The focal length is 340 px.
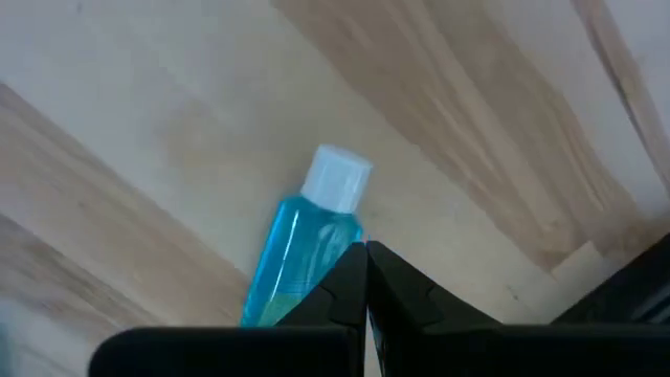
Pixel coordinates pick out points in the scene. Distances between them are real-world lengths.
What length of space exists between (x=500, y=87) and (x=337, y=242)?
3.73 inches

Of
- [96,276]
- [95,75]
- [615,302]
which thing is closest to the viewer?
[95,75]

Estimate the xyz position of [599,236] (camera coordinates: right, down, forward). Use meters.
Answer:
(0.135, 0.023, 0.173)

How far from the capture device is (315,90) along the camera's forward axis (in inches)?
5.17

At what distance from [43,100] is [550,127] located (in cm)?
20.2

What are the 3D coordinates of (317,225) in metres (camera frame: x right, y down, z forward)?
(-0.008, 0.014, 0.145)

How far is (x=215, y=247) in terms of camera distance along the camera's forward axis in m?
0.147

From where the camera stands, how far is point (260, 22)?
0.121m

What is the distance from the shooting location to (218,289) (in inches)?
6.04

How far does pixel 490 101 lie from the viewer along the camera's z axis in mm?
142

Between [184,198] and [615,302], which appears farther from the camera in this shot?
[615,302]

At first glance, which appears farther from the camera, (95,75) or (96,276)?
(96,276)

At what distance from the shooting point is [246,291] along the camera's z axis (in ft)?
0.511

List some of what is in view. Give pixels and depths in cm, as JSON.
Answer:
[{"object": "small blue bottle", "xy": [304, 246], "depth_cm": 14.7}]

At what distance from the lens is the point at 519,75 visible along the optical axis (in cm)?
14.0

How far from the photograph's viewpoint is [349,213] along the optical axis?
146 mm

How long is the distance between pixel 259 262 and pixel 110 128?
7.9 cm

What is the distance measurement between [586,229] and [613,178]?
0.092 ft
